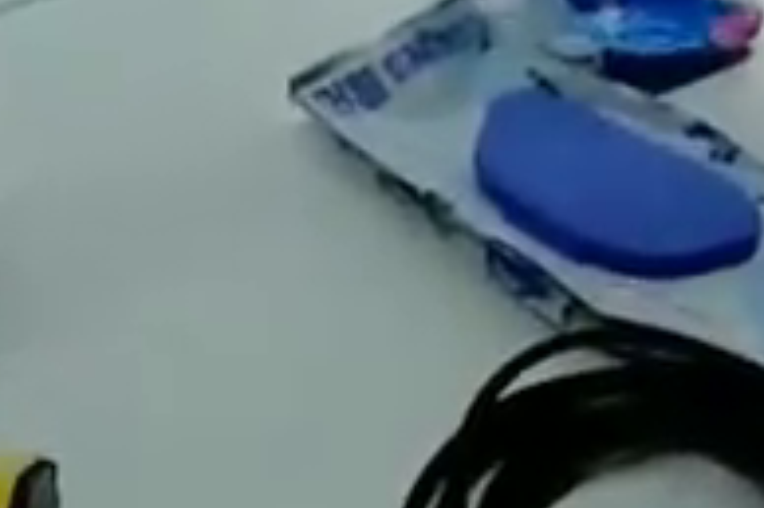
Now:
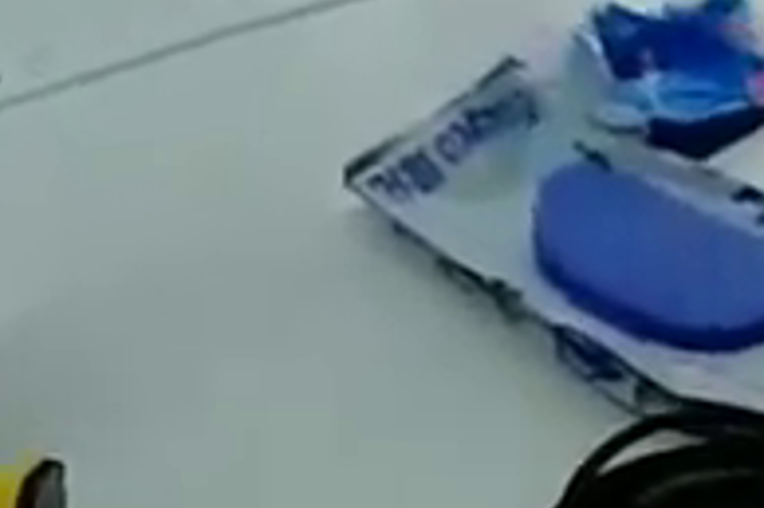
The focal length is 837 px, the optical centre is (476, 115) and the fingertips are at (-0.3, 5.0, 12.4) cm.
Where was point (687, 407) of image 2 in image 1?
[609, 326]
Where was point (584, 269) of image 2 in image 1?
[525, 191]
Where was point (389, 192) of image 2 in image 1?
[333, 105]
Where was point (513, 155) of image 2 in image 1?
[462, 77]
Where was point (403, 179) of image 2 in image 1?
[348, 94]
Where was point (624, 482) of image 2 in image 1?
[535, 402]
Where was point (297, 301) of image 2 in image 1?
[233, 211]
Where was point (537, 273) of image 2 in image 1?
[475, 191]
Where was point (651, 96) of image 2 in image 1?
[608, 30]
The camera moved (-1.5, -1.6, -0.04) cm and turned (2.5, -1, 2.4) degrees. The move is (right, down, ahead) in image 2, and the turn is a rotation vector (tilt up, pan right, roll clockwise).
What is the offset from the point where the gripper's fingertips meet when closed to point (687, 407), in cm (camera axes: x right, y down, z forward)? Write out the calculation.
In image 1: (609, 326)
Lens distortion: too large to triangulate
Depth ≈ 22.4 cm
Right of the camera ≈ 6.0 cm
Down from the camera ≈ 8.4 cm
From the fingertips = (right, down, depth) - fingertips = (6.0, 8.4, 22.4) - (-0.3, 5.0, 12.4) = (6.3, 3.4, 10.0) cm
Is that point where the fingertips would close? no
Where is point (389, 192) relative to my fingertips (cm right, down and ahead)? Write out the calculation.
In image 1: (333, 105)
Lens distortion: small
Corrected for the turn = (333, 105) rotated by (-2.5, 1, -2.4) degrees = (348, 147)
Disparity in y = 147 - 192 = -45 px
Pixels from centre = 147 - 115 = 32 px
Depth = (focal length · move down - pixels from centre · move ahead) / disparity = (837 · (-1.6) - 32 · (-0.04)) / (-45) = (-1339.2 - (-1.28)) / (-45) = -1337.92 / (-45) = 29.7 cm
Right of the camera = (x - centre x) · depth / focal length = (389 - 476) · 29.7 / 837 = -3.1 cm
Down from the camera = (y - centre y) · depth / focal length = (192 - 115) · 29.7 / 837 = 2.7 cm
From the fingertips = (right, down, depth) - fingertips = (-3.1, 2.7, 29.7) - (-0.3, 5.0, 12.4) = (-2.8, -2.3, 17.3) cm
Is that point where the fingertips would close? no
